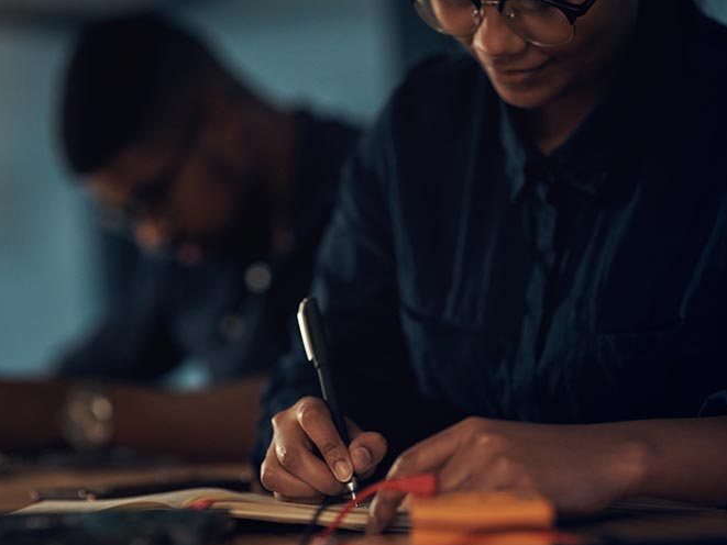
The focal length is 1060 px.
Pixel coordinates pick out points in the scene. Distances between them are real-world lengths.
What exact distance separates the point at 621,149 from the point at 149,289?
1.77m

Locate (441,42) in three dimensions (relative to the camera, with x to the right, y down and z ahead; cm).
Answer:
(9, -27, 125)

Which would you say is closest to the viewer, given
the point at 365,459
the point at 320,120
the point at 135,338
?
the point at 365,459

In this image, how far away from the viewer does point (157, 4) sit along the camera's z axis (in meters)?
4.59

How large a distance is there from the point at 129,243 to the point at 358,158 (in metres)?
3.47

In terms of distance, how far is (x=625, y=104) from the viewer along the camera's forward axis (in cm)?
100

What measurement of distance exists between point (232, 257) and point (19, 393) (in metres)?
0.52

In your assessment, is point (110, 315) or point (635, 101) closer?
point (635, 101)

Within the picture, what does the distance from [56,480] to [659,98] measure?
3.51ft

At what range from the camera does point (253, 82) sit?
13.0 ft

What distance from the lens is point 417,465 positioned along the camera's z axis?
0.76 m

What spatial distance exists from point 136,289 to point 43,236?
2.20m

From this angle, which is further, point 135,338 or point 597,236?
point 135,338

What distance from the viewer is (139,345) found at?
103 inches

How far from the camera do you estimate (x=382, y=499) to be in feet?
2.42

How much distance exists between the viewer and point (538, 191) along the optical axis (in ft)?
3.50

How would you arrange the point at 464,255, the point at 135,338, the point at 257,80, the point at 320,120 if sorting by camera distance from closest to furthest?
the point at 464,255
the point at 320,120
the point at 135,338
the point at 257,80

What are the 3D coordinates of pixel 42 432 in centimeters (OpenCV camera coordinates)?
(-63, 32, 209)

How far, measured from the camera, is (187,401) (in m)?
2.05

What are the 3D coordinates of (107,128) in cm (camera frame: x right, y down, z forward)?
(-50, -28, 206)

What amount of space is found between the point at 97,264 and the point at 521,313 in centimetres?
385

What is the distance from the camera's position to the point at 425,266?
1144 millimetres
